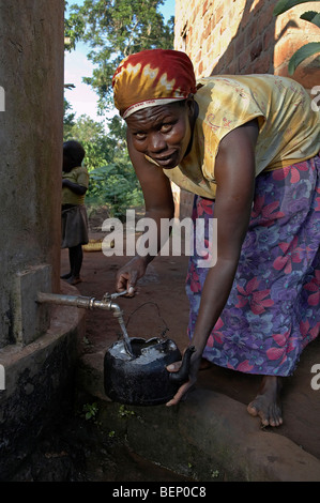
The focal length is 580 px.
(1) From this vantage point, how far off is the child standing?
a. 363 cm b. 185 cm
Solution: a. 363 cm
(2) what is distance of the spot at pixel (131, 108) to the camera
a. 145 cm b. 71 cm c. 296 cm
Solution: a. 145 cm
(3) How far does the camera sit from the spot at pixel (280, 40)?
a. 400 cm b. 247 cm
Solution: b. 247 cm
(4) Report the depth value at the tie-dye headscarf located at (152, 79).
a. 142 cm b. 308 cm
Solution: a. 142 cm
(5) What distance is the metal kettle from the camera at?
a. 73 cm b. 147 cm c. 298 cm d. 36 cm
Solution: b. 147 cm
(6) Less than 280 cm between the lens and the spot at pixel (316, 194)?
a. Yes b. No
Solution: a. Yes
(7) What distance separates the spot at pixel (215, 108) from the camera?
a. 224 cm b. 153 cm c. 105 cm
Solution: b. 153 cm
